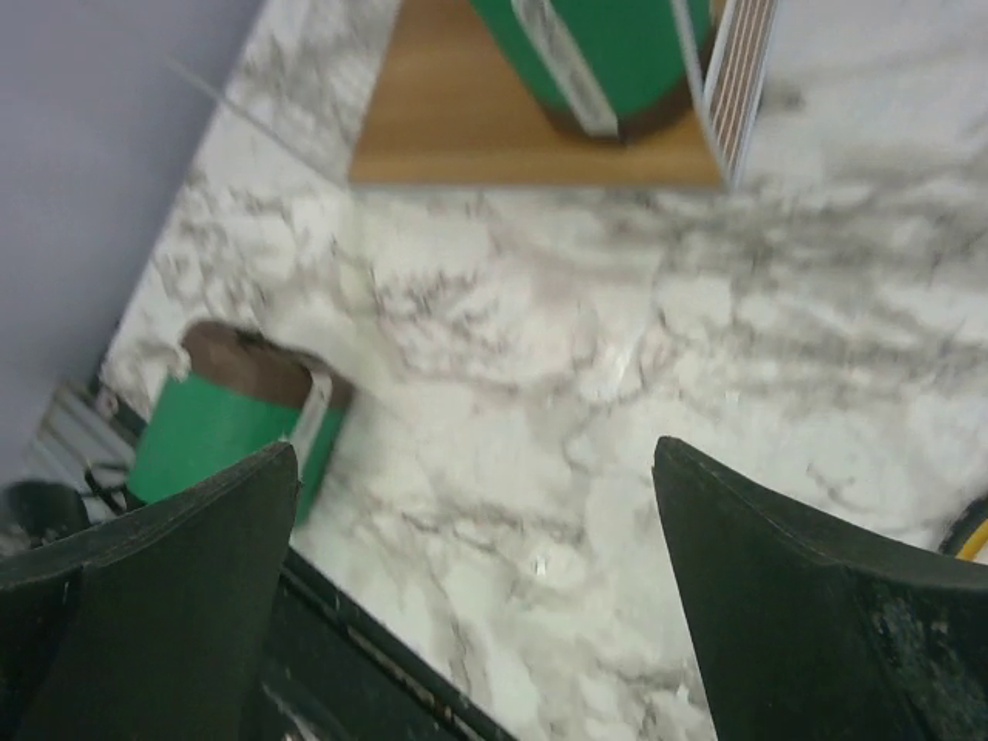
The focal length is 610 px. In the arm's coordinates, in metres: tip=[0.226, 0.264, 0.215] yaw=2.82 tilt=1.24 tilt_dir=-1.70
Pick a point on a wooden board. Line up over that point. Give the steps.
Wooden board: pixel (451, 116)
Going straight down, the gripper lands at: (673, 512)
Gap right in the image ≈ -0.122 m
Gap up in the image ≈ 0.281 m
Image right, in the arm's axes = (cos(yaw), sin(yaw)) = (cos(2.82), sin(2.82)) = (-0.949, 0.316)
Image up, in the arm's axes = (-sin(yaw), cos(yaw)) = (-0.316, -0.949)
Move = gap right × image right + gap up × image up = -0.122 × (-0.949, 0.316) + 0.281 × (-0.316, -0.949) = (0.027, -0.305) m
Goal = tip + move = (0.226, 0.264) + (0.027, -0.305) = (0.253, -0.041) m
Length of the move = √(0.027² + (-0.305)²) = 0.306 m
Lined up before the move (within 0.02 m)? 0.306 ≥ 0.02, so no
